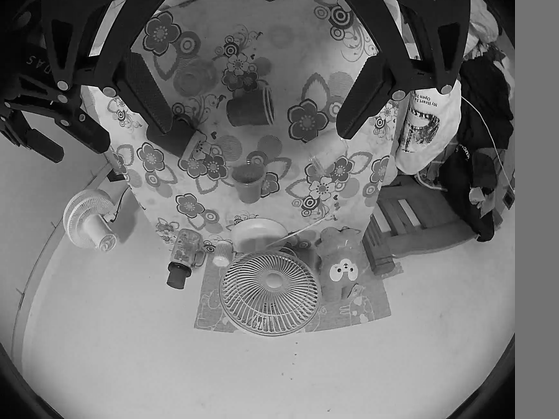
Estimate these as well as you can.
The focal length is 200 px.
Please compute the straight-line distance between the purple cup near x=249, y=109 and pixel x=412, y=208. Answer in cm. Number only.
82.2
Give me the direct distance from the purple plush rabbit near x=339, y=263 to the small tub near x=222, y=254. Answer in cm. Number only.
35.4
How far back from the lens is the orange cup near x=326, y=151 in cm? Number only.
35.1
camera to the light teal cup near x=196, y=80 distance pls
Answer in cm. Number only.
25.9
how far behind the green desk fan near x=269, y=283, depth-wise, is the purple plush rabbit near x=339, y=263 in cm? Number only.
13.5
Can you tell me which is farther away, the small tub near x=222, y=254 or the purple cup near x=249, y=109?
small tub
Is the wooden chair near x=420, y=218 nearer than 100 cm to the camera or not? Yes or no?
Yes
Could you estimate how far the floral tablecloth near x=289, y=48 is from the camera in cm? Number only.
28.1
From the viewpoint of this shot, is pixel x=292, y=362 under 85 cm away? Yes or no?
Yes
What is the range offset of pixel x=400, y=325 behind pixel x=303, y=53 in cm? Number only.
8.5
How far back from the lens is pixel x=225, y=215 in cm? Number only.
55.7
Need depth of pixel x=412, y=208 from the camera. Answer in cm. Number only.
67.1
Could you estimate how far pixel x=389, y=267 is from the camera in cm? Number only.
48.2
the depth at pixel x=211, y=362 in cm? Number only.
39.5
